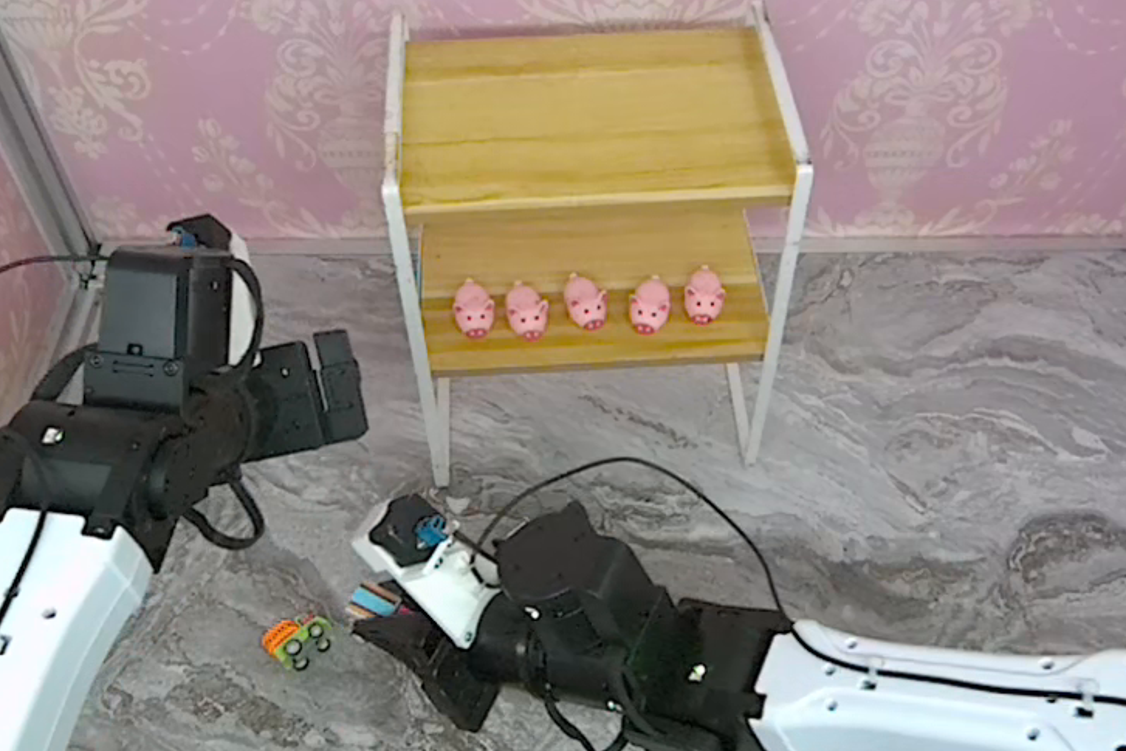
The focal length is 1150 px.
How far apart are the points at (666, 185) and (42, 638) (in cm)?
50.5
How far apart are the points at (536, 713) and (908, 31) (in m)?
0.694
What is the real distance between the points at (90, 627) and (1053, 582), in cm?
80.1
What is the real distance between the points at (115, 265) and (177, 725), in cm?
50.0
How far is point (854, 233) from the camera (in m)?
1.266
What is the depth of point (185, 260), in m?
0.560
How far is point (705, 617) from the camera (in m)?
0.629
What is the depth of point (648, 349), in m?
0.937
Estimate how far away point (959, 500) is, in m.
1.043
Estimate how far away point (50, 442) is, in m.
0.506
